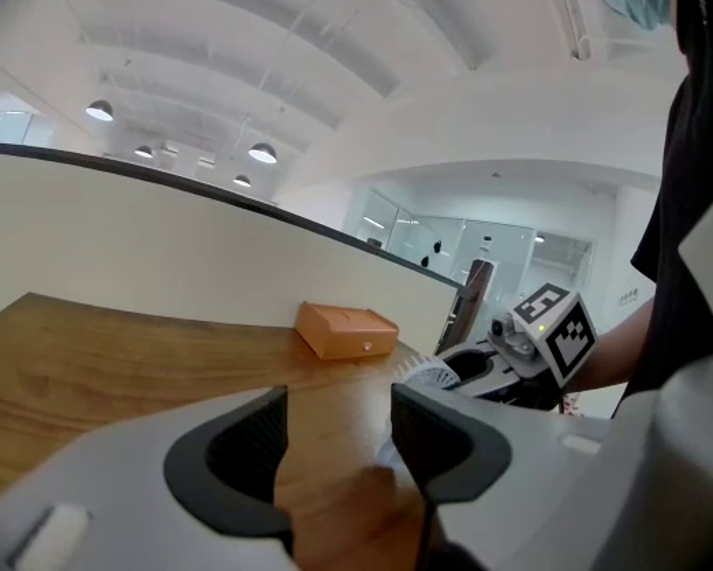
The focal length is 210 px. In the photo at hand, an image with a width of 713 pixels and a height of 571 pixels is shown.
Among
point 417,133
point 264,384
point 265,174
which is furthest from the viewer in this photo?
point 265,174

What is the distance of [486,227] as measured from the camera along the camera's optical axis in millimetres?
3331

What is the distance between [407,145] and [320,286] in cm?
270.7

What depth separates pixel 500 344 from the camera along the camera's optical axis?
0.198m

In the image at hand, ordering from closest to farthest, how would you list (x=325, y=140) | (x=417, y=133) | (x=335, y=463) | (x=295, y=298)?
(x=335, y=463)
(x=295, y=298)
(x=417, y=133)
(x=325, y=140)

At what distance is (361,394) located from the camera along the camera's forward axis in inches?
13.38

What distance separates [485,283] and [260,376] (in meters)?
1.719

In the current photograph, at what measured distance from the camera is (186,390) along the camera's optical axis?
202 mm

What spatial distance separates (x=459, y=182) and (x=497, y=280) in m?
1.944

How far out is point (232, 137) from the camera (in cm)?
392.0

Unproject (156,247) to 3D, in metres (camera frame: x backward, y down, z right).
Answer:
(-0.287, -0.072, -0.373)

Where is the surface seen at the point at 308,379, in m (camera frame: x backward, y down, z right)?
(-0.334, 0.164, -0.084)

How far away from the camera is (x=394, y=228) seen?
441.3 centimetres

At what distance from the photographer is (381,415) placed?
0.972ft

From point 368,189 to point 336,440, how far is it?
13.332 feet

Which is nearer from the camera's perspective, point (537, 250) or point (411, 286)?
point (411, 286)

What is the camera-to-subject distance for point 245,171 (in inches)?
190.20

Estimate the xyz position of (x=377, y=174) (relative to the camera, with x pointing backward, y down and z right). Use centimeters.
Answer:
(-280.3, -163.0, 31.9)

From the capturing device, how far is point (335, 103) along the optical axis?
3.113 meters

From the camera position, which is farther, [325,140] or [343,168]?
[325,140]

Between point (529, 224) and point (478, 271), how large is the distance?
2.267m

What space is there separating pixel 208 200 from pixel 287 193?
5.612 meters
